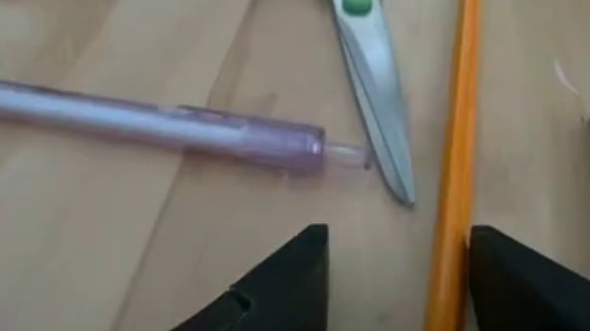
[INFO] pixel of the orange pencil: x=454, y=138
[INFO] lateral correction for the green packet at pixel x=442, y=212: can't see any green packet
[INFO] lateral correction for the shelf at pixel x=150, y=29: not in frame
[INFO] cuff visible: no
